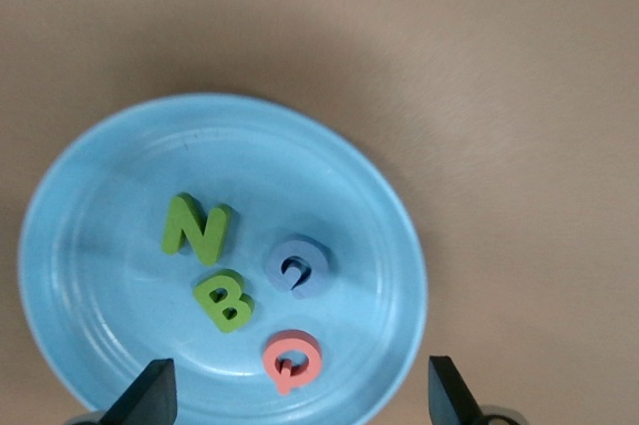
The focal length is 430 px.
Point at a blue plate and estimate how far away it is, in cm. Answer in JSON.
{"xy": [106, 275], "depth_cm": 22.6}
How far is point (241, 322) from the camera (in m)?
0.227
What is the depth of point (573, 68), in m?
0.202
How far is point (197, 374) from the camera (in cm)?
24.2
